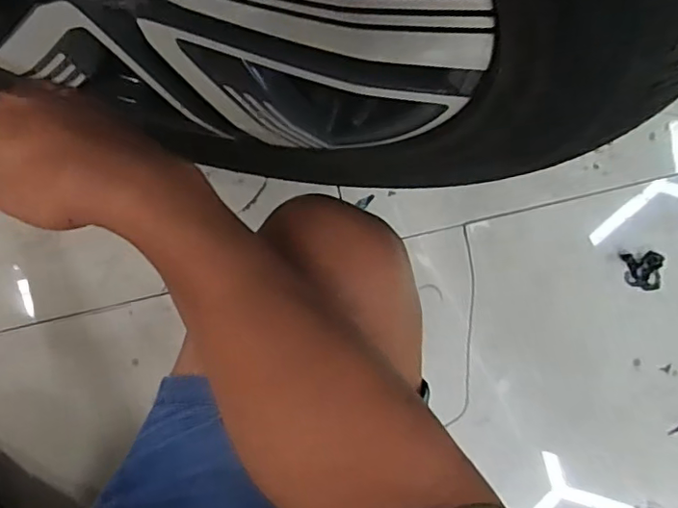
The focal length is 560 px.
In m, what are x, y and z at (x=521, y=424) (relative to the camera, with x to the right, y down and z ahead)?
(0.241, 0.233, 0.805)

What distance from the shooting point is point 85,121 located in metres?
0.262

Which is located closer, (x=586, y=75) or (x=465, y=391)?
(x=586, y=75)

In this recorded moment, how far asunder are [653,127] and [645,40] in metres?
0.661

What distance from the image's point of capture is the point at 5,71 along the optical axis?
20.91 inches

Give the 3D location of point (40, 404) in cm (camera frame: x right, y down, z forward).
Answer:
(-37.7, 19.1, 66.0)

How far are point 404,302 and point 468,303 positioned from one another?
0.406m

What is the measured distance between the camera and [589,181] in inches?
32.52

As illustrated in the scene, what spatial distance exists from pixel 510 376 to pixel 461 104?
52.2cm

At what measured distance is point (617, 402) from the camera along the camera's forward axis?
84.7cm

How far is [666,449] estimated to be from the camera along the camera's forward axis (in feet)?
2.809

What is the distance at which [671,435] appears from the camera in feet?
2.814

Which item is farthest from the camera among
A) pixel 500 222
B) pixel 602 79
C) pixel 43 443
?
pixel 500 222

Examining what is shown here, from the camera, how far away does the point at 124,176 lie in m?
0.256

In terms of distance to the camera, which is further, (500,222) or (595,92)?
(500,222)

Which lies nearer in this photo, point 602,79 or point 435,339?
point 602,79

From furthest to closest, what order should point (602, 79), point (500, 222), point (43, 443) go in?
point (500, 222), point (43, 443), point (602, 79)

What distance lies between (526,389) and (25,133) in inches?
28.58

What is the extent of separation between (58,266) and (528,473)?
0.676m

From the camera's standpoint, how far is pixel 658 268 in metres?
0.840

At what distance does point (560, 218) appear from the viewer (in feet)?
2.638

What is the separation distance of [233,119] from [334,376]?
12.12 inches

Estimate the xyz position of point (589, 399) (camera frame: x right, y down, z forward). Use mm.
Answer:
(340, 204, 839)
